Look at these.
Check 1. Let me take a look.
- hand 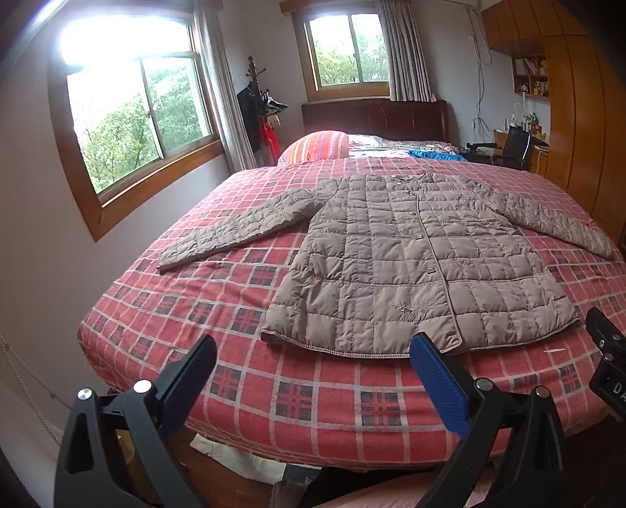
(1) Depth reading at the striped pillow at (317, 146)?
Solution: 1.603 m
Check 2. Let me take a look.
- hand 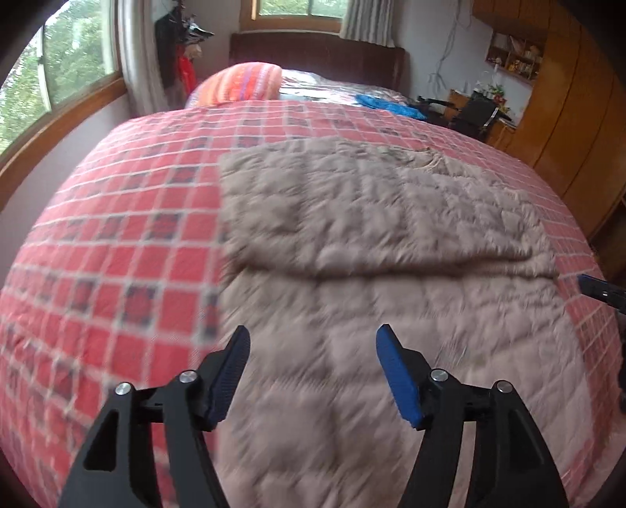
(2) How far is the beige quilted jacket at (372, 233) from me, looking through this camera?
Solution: 0.209 m
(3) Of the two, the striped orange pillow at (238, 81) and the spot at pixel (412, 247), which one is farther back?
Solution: the striped orange pillow at (238, 81)
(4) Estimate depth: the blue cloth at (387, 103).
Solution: 1.386 m
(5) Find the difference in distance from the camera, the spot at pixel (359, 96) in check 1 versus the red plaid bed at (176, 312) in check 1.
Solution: 1.945 m
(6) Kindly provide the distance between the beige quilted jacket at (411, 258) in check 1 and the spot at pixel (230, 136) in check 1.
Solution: 2.050 m
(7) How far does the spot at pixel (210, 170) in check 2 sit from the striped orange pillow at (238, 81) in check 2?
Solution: 1.112 m
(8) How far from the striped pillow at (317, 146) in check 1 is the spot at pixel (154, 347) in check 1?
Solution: 1.651 m
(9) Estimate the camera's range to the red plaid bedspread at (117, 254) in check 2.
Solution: 0.215 m
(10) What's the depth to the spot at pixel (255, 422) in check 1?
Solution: 0.234 m
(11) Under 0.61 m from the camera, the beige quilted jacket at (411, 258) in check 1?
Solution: yes
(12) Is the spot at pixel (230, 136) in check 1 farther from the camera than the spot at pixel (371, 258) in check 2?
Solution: yes
